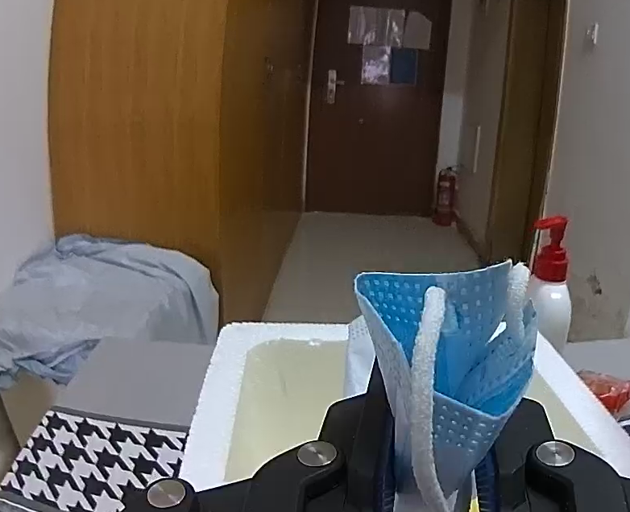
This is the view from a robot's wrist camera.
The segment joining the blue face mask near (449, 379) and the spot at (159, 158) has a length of 1409 mm.
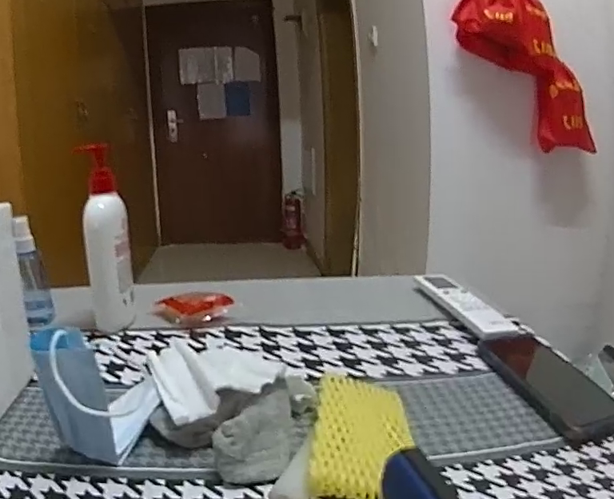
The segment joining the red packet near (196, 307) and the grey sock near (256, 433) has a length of 237 mm.
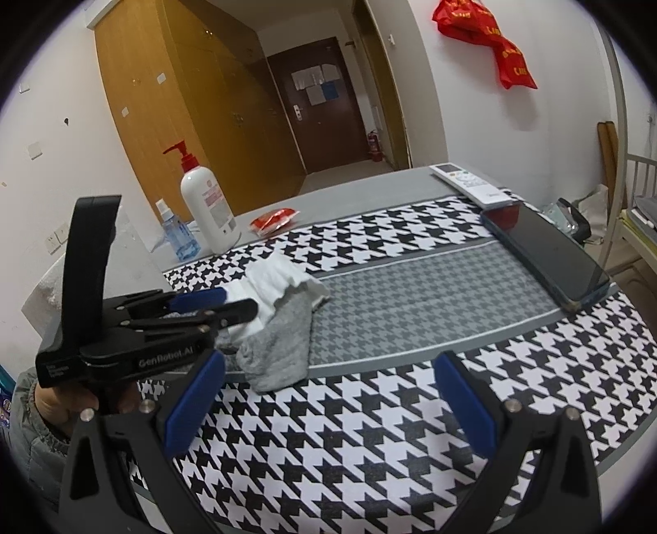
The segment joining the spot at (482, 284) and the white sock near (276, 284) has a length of 175 mm.
